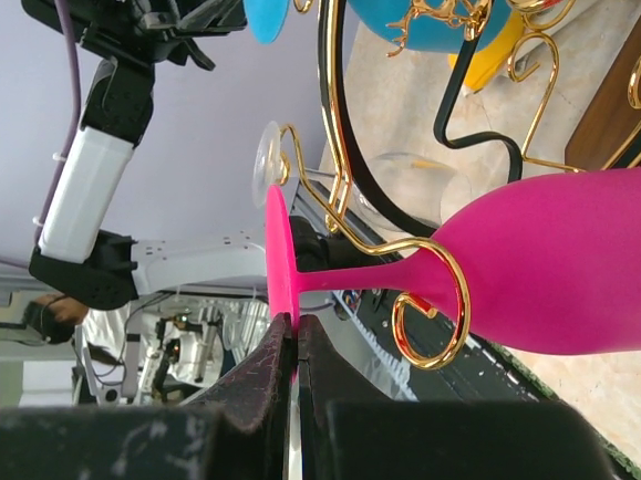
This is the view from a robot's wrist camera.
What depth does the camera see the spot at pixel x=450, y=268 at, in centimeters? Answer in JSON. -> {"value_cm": 15.7}
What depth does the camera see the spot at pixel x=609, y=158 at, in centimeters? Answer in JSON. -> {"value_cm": 33.2}
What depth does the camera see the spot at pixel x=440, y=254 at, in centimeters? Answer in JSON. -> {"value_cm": 16.1}
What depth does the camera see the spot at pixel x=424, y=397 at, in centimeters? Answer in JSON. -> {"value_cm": 52.2}
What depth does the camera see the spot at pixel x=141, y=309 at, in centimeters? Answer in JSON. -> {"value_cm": 93.2}
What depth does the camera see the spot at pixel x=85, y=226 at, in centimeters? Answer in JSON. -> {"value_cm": 49.5}
